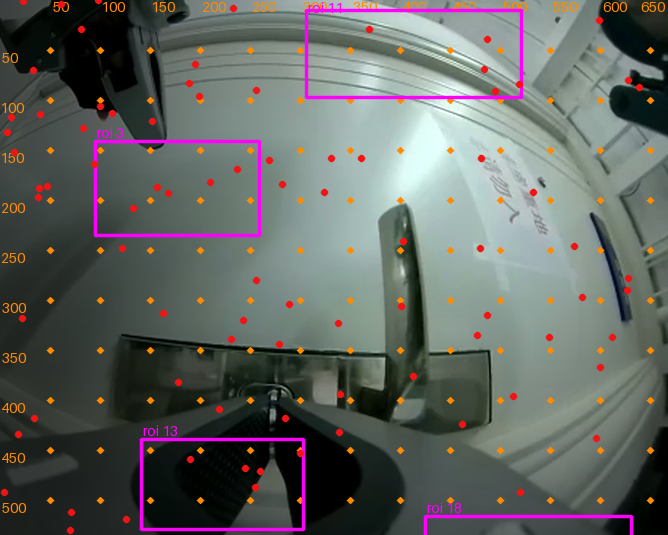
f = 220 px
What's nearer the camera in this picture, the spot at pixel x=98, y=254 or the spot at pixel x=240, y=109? the spot at pixel x=98, y=254
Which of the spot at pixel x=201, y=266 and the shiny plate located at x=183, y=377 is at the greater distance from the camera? the spot at pixel x=201, y=266
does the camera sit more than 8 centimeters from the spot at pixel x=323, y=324 yes
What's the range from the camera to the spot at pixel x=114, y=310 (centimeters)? roughly 12.5 centimeters
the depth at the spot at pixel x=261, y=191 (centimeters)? roughly 20.6 centimeters
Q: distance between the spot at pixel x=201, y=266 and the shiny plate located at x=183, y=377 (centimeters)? roughly 9.1 centimeters
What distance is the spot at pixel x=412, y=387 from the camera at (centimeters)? roughly 9.7 centimeters
